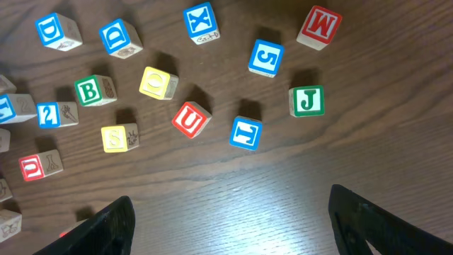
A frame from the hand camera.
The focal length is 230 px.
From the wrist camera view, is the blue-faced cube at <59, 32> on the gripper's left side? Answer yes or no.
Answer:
yes
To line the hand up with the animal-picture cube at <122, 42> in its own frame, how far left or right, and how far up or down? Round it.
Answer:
You'd move 11 cm to the left and 5 cm up.
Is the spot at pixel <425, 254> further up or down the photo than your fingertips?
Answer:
The spot at pixel <425, 254> is further down in the photo.
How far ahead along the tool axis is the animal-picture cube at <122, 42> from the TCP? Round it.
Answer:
Roughly 19 cm ahead of the tips.
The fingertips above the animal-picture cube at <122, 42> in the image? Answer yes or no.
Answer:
No.
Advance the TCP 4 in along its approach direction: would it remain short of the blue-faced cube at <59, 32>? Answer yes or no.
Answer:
yes
